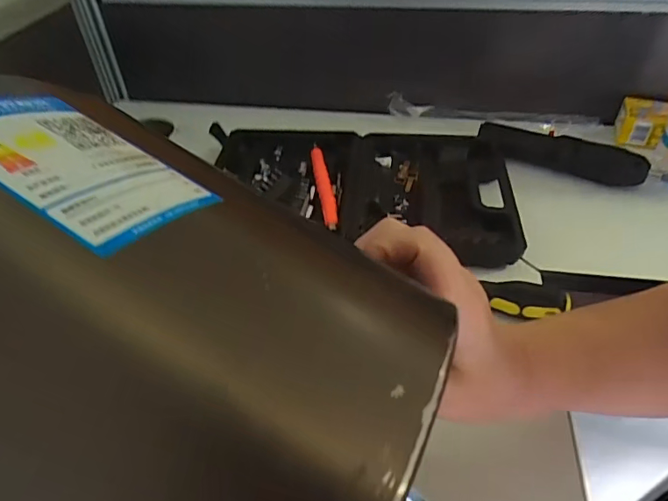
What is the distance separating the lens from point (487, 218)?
0.490 m

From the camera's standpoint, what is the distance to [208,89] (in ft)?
2.660

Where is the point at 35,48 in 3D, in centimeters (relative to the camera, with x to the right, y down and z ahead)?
(-43.1, -29.2, 70.2)

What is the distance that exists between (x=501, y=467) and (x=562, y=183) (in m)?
0.365

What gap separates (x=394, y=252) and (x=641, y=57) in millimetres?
579

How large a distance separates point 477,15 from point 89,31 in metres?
0.541

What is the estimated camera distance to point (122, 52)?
29.69 inches

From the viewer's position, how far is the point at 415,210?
527 mm

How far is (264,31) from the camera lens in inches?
26.75

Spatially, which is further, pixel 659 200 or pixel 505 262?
pixel 659 200

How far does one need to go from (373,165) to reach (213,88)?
1.210 ft

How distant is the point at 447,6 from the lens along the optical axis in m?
0.600

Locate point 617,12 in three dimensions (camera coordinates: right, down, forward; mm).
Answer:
(333, -280, 571)

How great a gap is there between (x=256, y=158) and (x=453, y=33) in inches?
12.32

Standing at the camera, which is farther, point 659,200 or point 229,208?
point 659,200

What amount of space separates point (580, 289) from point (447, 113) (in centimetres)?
31.6

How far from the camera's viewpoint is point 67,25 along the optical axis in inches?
26.84

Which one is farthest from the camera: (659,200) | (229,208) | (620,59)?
(620,59)

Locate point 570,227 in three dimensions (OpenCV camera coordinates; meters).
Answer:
(0.287, -0.028, 0.592)

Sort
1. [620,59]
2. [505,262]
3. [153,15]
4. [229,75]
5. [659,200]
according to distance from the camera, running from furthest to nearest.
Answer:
[229,75] > [153,15] > [620,59] > [659,200] > [505,262]

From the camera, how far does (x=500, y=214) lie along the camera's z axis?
0.491m

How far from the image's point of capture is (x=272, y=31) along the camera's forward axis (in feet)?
2.225

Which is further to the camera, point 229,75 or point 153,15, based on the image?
point 229,75
